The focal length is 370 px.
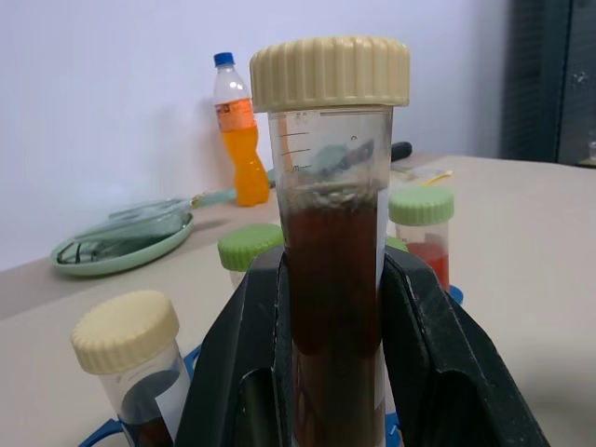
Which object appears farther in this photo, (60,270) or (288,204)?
(60,270)

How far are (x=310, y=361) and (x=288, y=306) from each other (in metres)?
0.017

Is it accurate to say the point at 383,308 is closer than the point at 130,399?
Yes

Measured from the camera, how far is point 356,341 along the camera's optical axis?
8.4 centimetres

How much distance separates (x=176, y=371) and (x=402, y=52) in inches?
5.21

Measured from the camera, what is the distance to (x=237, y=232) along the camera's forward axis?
0.190 m

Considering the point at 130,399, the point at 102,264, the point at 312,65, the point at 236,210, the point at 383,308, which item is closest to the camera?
the point at 312,65

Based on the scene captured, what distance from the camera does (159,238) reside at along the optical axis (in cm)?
48.3

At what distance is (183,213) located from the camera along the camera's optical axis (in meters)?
0.520

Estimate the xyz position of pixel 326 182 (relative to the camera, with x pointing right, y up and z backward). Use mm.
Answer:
(6, 9, -75)

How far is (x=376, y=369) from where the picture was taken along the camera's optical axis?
9.0cm

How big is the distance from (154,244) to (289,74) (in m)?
0.460

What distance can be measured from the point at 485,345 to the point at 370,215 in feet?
0.104

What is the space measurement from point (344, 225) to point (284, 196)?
15 mm

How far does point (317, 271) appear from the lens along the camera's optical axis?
8.0cm

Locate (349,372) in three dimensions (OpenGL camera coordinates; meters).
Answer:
(0.012, -0.035, -0.086)

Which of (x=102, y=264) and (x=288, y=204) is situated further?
(x=102, y=264)

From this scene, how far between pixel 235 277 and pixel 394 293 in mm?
114

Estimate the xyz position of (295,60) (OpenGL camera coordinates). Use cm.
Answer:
(0.0, 2.9, -6.5)

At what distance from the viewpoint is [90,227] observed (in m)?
0.588

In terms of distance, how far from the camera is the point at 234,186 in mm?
645

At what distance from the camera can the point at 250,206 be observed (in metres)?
0.637

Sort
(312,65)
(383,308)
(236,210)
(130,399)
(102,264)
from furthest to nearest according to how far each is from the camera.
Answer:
(236,210) → (102,264) → (130,399) → (383,308) → (312,65)
